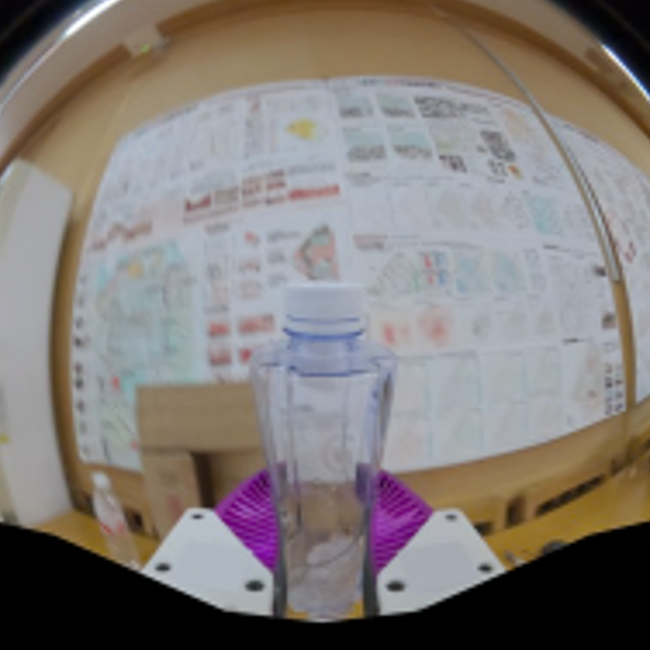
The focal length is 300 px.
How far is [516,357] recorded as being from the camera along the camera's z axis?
0.583 meters

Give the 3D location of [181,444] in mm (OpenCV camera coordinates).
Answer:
(-224, 181, 405)

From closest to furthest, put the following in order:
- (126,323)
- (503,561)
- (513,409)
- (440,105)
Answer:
(503,561), (513,409), (126,323), (440,105)

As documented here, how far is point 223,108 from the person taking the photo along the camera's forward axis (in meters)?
0.771

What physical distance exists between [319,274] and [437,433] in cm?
42.0

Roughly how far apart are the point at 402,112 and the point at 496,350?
73.3 centimetres

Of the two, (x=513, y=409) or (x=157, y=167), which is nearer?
(x=513, y=409)

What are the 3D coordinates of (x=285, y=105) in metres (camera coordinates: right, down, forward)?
(-0.122, -0.700, 0.759)

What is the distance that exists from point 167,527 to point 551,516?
2.732ft

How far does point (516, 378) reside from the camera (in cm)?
57.6

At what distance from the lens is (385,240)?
0.650 meters

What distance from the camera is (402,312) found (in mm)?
620

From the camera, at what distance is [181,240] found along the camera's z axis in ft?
2.281

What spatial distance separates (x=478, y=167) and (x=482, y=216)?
172mm

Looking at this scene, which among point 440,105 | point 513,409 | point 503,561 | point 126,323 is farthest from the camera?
point 440,105

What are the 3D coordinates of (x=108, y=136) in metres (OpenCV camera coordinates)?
(-0.937, -0.861, 0.838)

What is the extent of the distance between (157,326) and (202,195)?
0.367 meters

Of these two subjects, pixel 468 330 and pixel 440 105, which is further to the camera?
pixel 440 105

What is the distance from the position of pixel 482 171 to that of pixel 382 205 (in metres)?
0.333

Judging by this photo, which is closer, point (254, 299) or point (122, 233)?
point (254, 299)

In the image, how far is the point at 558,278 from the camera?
60.4cm

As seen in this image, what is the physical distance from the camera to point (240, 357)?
62.9cm

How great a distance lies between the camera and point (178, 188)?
0.729 metres
